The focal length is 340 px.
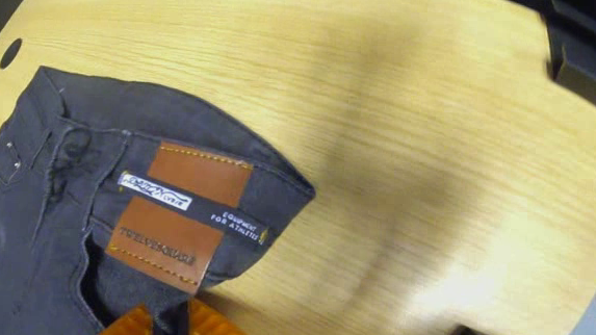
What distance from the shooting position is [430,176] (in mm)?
123

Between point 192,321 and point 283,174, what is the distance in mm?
74

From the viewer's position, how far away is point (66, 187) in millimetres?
157

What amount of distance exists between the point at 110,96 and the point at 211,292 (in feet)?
0.468

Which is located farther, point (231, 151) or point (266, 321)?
point (231, 151)

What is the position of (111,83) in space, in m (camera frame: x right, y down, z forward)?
(-0.113, -0.061, 0.179)

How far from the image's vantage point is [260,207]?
0.437ft

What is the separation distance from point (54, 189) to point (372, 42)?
197 mm

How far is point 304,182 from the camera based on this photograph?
0.135 meters

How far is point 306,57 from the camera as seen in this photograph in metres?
0.151

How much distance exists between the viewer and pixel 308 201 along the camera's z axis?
133 mm

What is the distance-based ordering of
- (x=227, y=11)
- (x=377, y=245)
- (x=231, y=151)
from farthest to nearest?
1. (x=227, y=11)
2. (x=231, y=151)
3. (x=377, y=245)

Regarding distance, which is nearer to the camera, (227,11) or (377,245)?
(377,245)

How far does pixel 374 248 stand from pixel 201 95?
0.379 ft

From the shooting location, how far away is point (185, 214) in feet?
0.440

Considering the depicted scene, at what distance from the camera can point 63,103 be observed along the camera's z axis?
0.603 ft

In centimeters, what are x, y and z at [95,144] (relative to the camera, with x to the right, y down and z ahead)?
(-11.2, -1.5, 16.1)
